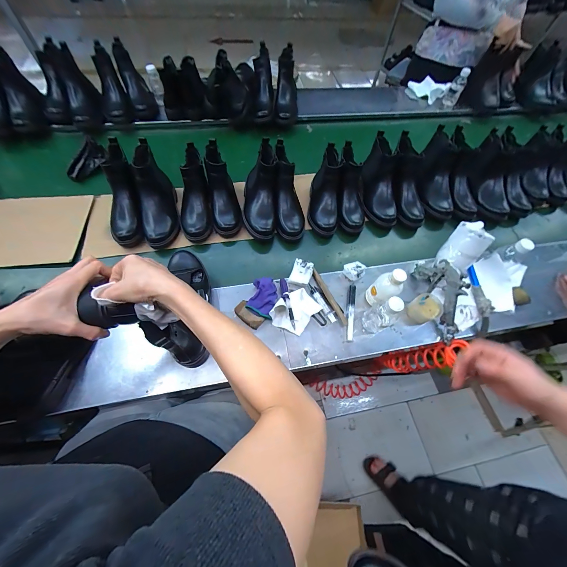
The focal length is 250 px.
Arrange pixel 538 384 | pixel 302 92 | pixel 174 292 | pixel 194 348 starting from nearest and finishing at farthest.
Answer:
1. pixel 174 292
2. pixel 538 384
3. pixel 194 348
4. pixel 302 92

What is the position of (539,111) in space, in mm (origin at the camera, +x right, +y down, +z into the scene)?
(1279, -862, 1254)

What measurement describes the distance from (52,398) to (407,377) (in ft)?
4.68

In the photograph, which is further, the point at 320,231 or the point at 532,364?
the point at 320,231

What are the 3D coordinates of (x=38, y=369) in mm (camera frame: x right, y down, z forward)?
(-452, 158, 462)

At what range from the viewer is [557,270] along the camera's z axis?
30.45 inches

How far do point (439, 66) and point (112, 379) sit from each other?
1924 mm

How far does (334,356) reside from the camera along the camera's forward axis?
0.58 m

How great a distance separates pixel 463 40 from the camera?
1171 mm

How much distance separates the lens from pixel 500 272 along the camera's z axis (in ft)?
2.19

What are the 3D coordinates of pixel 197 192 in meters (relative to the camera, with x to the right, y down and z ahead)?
(-0.234, -0.249, 0.686)

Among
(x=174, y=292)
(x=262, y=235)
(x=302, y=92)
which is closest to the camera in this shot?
(x=174, y=292)

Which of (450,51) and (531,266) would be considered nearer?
(531,266)

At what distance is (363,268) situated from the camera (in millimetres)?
666

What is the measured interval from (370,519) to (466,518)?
2.232 feet

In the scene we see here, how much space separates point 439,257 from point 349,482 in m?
1.06

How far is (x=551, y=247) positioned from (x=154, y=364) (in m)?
1.22

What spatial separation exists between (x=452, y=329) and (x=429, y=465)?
912mm

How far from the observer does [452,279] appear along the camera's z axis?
2.005ft

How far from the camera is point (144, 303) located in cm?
32.9

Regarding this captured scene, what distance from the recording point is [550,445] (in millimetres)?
1255

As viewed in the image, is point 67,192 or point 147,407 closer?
point 147,407

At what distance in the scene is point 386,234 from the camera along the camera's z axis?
0.82m
